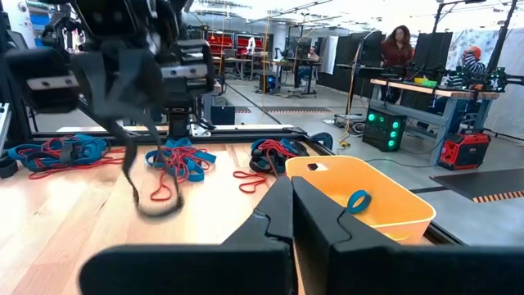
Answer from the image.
jaw alignment to the orange basket near (x=399, y=214) (meters; use signs: + is right and down): 0.187, 0.169
end effector to the orange basket near (x=399, y=214) axial (meters): 0.227
